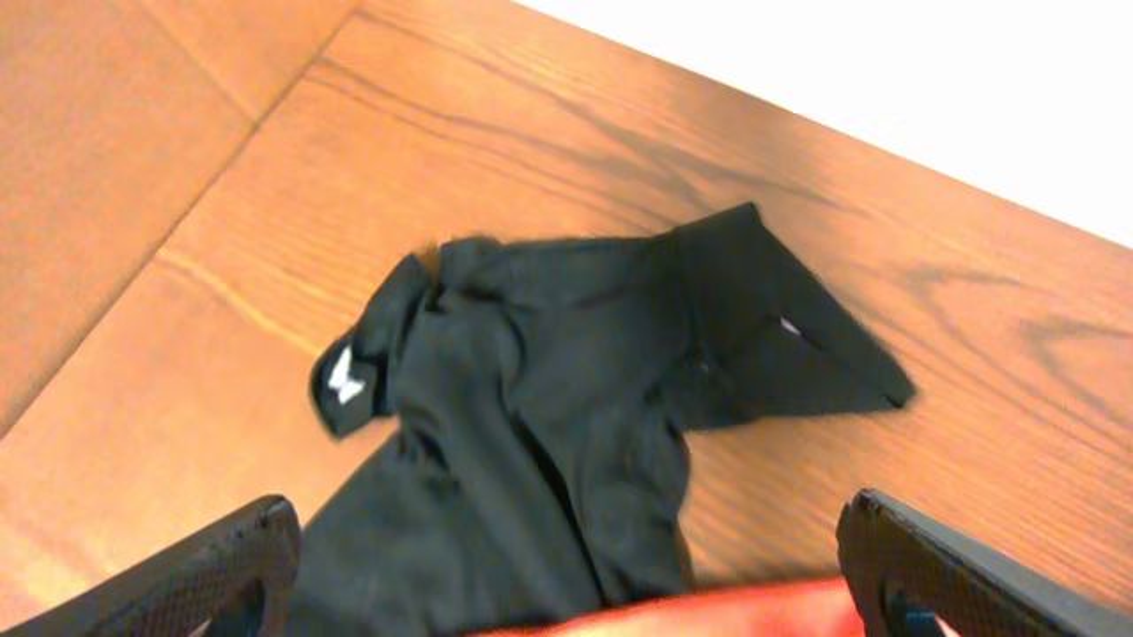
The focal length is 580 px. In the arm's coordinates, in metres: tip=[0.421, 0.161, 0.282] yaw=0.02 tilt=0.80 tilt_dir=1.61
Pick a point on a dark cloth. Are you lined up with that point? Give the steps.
Dark cloth: pixel (579, 347)
Spot straight below the gripper: (573, 523)
Gap right in the picture ≈ 0.002 m
Gap up in the picture ≈ 0.112 m
Picture right, in the arm's axes = (cos(yaw), sin(yaw)) = (cos(0.02), sin(0.02)) = (1.000, 0.020)
Picture up, in the arm's axes = (-sin(yaw), cos(yaw)) = (-0.020, 1.000)
Move = gap right * picture right + gap up * picture up = 0.002 * (1.000, 0.020) + 0.112 * (-0.020, 1.000) = (0.000, 0.112) m
New position = tip + move = (0.421, 0.161) + (0.000, 0.112) = (0.421, 0.273) m
Length of the move = sqrt(0.000^2 + 0.112^2) = 0.112 m
Lined up (within 0.02 m)? 0.112 >= 0.02, so no
